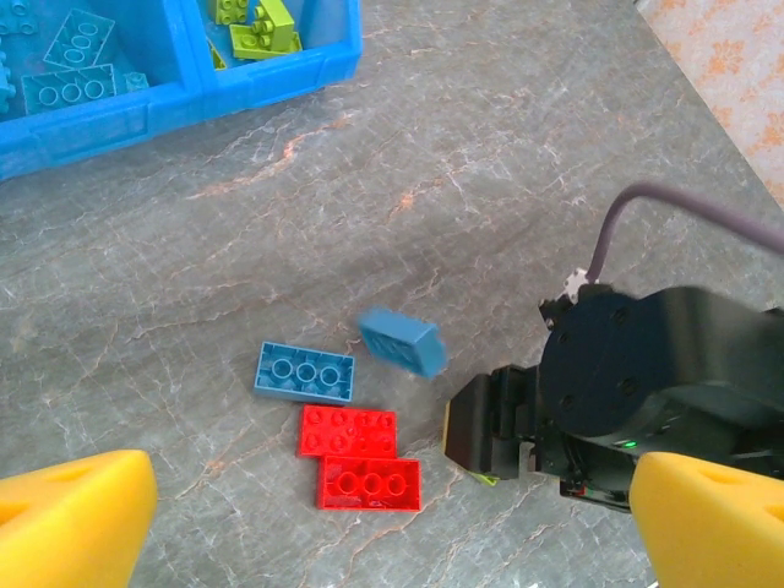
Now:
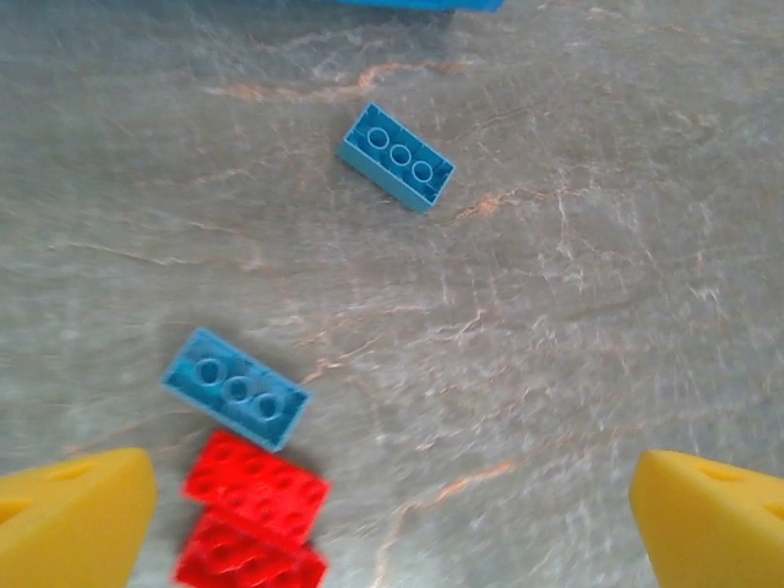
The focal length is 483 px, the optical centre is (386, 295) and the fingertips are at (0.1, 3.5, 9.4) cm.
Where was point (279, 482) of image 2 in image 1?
[361, 421]
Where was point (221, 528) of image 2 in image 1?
[336, 466]
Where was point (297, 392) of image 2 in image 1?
[345, 358]
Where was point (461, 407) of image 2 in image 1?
[454, 335]
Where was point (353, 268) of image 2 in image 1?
[339, 274]
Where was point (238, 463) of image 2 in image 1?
[328, 420]
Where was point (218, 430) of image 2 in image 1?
[305, 404]
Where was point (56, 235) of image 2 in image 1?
[135, 328]
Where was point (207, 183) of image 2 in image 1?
[218, 256]
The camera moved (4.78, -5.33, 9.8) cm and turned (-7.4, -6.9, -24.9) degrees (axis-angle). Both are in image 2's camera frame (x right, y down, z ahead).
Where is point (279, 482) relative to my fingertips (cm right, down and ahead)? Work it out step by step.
In image 1: (361, 421)
Lens distortion: small
With the camera's turn undone = (361, 421) rotated by (7.4, 6.9, 24.9) degrees = (381, 348)
Shift in y = 348 - 482 = -134 px
Pixels from centre = 348 - 295 = 53 px
Depth = (focal length * move down - pixels from centre * move ahead) / shift = (483 * (-5.33) - 53 * 9.8) / (-134) = (-2574.39 - 519.4) / (-134) = -3093.79 / (-134) = 23.1 cm
Right of the camera = (x - centre x) * depth / focal length = (279 - 386) * 23.1 / 483 = -5.1 cm
Down from the camera = (y - centre y) * depth / focal length = (482 - 295) * 23.1 / 483 = 8.9 cm
From the fingertips = (right, down, depth) - fingertips = (-5.1, 8.9, 23.1) - (0.1, 3.5, 9.4) = (-5.2, 5.4, 13.7) cm
Between the fingers? no
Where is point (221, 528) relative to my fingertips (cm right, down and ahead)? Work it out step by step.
In image 1: (336, 466)
Lens distortion: small
With the camera's turn undone = (336, 466) rotated by (7.4, 6.9, 24.9) degrees = (342, 376)
Shift in y = 376 - 528 = -152 px
Pixels from centre = 376 - 295 = 81 px
Depth = (focal length * move down - pixels from centre * move ahead) / shift = (483 * (-5.33) - 81 * 9.8) / (-152) = (-2574.39 - 793.8) / (-152) = -3368.19 / (-152) = 22.2 cm
Right of the camera = (x - centre x) * depth / focal length = (221 - 386) * 22.2 / 483 = -7.6 cm
Down from the camera = (y - centre y) * depth / focal length = (528 - 295) * 22.2 / 483 = 10.7 cm
From the fingertips = (right, down, depth) - fingertips = (-7.6, 10.7, 22.2) - (0.1, 3.5, 9.4) = (-7.7, 7.2, 12.8) cm
Between the fingers? no
